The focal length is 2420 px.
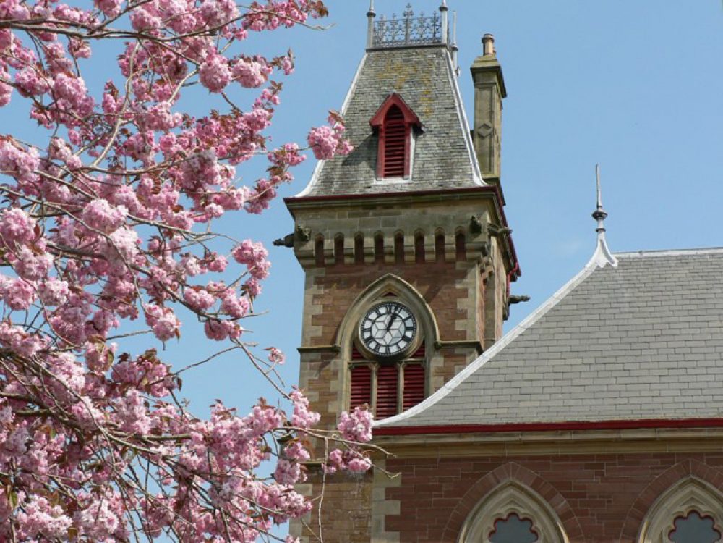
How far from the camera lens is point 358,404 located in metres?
45.5

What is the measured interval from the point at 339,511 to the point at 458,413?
427 inches

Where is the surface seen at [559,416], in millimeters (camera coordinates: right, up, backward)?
(2544, -1865, -31157)

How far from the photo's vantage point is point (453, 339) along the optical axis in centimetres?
4656

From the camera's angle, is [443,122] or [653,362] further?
[443,122]

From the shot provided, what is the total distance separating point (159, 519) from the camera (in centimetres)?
1771

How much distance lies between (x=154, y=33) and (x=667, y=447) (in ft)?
45.7

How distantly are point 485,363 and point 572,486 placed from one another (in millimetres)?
3387

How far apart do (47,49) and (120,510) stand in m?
3.32

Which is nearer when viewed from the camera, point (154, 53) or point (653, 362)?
point (154, 53)

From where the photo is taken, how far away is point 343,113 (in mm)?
51419

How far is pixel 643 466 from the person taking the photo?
30326 mm

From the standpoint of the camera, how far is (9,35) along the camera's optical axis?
55.1 ft

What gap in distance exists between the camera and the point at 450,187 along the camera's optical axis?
159ft

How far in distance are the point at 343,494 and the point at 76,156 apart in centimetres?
2687

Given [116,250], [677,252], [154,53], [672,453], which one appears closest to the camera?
[116,250]

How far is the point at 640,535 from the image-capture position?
97.0 ft

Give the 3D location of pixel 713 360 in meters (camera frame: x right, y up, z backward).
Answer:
(4.65, -1.17, -32.04)

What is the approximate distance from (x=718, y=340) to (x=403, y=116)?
18.8m

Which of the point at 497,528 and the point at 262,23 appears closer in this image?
the point at 262,23

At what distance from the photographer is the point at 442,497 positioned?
1213 inches

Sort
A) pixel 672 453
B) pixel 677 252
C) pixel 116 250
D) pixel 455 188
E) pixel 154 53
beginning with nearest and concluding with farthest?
pixel 116 250 → pixel 154 53 → pixel 672 453 → pixel 677 252 → pixel 455 188

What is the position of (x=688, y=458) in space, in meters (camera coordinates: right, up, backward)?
(4.08, -2.33, -30.19)
